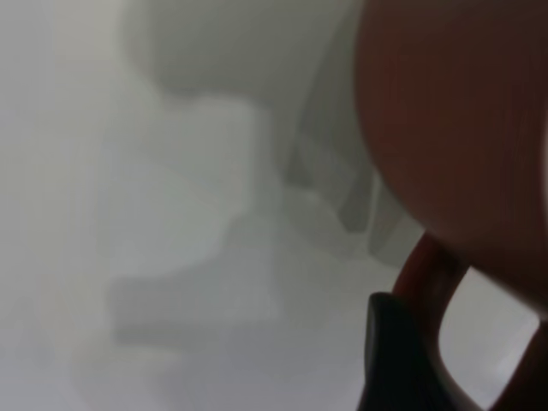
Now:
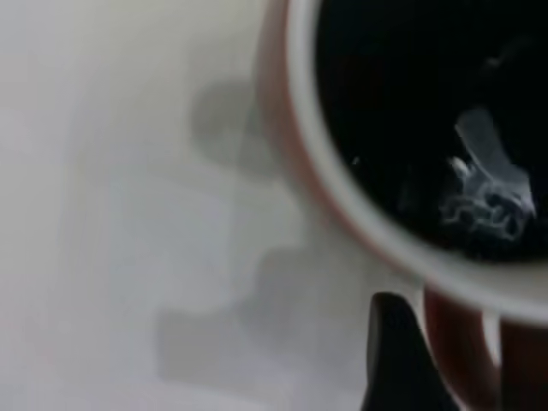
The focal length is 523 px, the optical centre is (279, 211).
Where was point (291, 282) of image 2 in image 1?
out of view
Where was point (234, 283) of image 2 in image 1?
out of view
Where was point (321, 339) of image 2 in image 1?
out of view
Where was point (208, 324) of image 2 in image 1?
out of view
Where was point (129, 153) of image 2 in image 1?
out of view
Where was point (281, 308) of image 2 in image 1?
out of view
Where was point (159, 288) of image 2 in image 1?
out of view
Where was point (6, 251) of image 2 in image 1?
out of view
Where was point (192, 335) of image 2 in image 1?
out of view
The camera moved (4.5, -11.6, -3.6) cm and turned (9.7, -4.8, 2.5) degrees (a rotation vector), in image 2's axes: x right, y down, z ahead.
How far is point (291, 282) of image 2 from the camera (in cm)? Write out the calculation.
Match in image 1: out of view, so can't triangulate
Depth ~ 17.6 cm
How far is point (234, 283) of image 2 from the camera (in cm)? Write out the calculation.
Match in image 1: out of view, so can't triangulate
Depth ~ 17.6 cm
